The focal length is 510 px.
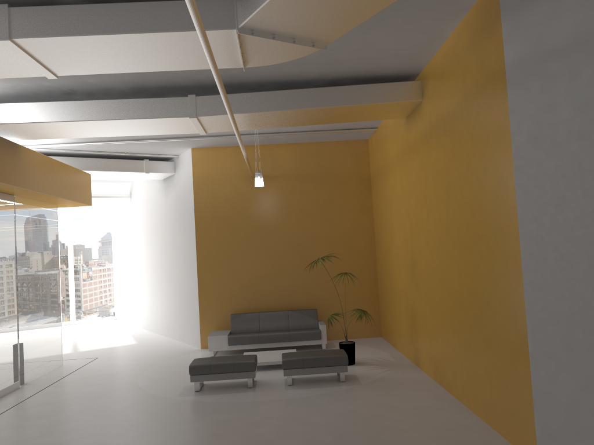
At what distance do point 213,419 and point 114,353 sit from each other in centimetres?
587

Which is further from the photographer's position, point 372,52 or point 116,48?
point 372,52

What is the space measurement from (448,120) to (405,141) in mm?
2133

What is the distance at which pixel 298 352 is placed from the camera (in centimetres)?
819

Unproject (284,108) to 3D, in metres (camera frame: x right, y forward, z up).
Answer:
(-0.18, 7.33, 1.63)

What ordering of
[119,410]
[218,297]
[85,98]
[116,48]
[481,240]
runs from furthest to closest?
[218,297] > [85,98] > [119,410] > [481,240] > [116,48]

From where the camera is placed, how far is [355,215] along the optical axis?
1168 cm

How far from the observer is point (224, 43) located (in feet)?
16.5

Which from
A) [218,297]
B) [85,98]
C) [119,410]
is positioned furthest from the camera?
[218,297]

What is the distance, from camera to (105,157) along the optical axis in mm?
12075

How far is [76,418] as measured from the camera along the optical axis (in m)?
6.78

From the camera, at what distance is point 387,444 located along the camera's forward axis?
17.3ft

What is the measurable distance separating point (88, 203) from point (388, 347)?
22.9 feet

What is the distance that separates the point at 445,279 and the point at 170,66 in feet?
14.2

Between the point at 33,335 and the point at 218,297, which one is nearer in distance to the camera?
the point at 33,335

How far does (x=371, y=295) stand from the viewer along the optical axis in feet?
38.0

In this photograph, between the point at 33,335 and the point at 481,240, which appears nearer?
the point at 481,240

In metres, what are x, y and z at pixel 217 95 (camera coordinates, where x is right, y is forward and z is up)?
(-1.13, 7.30, 1.80)

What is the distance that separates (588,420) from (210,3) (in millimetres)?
4850

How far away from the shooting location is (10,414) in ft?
23.6

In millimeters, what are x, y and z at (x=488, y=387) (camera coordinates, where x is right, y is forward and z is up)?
(2083, 5605, -1805)

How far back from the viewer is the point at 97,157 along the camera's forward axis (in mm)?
12024

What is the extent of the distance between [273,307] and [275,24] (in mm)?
7762
